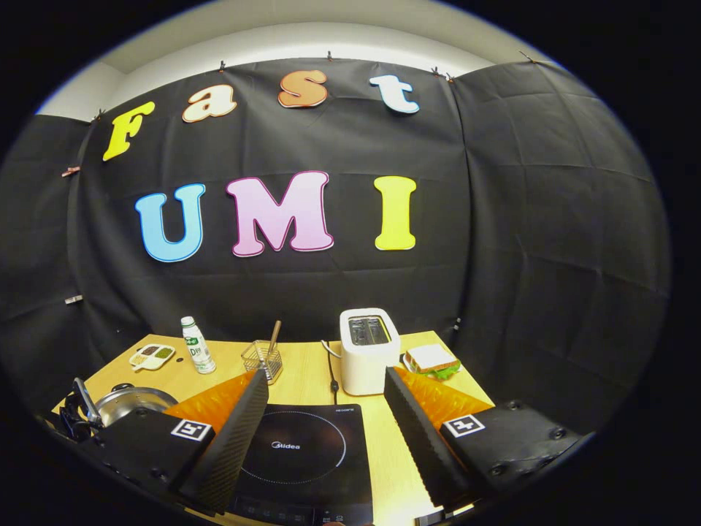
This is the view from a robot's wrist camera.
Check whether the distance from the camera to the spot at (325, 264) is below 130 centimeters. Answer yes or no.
yes
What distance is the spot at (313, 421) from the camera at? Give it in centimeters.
Looks like 34.0 centimeters.
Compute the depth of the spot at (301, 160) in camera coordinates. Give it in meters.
The spot at (301, 160) sits about 0.752 meters away.
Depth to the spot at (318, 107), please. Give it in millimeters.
Roughly 728 millimeters from the viewpoint.
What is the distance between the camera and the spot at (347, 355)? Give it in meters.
The depth is 0.453 meters.
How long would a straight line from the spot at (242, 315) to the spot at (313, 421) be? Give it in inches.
They're about 23.6 inches apart.
